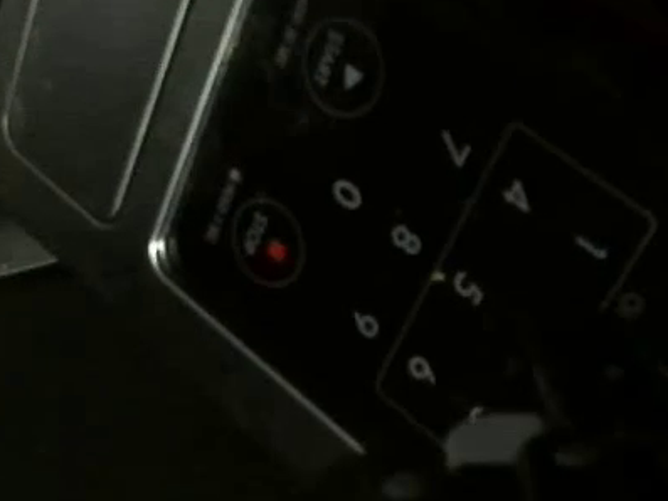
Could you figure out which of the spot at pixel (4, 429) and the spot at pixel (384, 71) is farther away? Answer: the spot at pixel (4, 429)
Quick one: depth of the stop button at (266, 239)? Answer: 235 mm
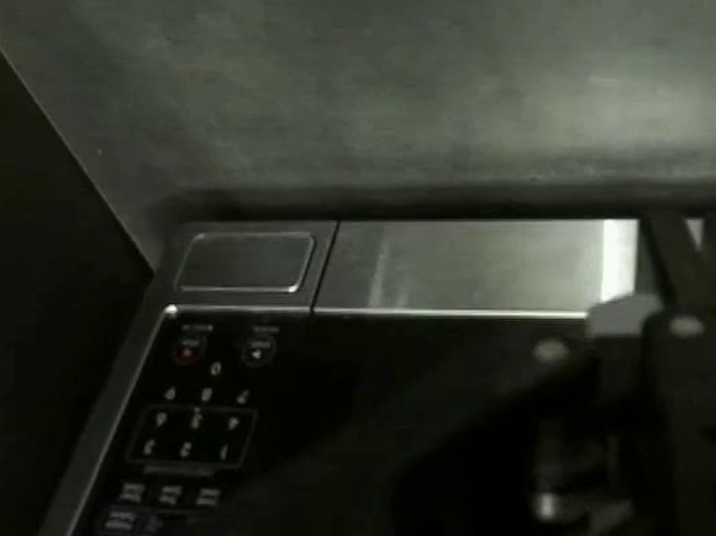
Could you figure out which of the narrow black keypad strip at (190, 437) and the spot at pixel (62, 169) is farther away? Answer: the spot at pixel (62, 169)
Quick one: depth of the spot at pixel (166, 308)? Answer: 542 mm
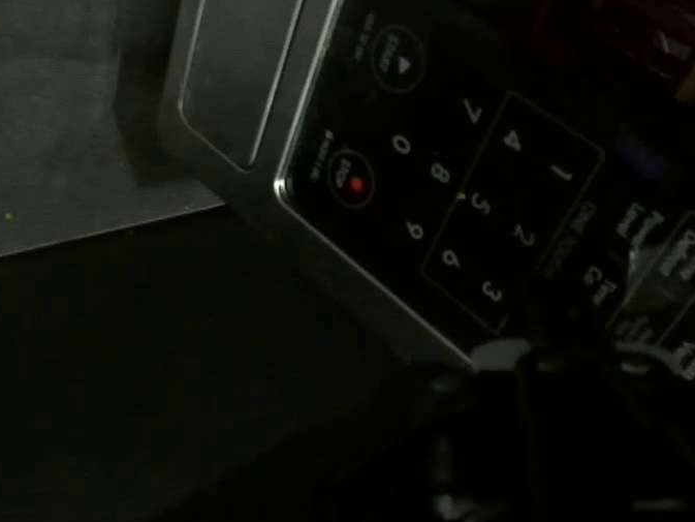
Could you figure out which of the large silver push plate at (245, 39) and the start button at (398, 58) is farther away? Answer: the large silver push plate
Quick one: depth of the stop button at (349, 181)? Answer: 222 mm
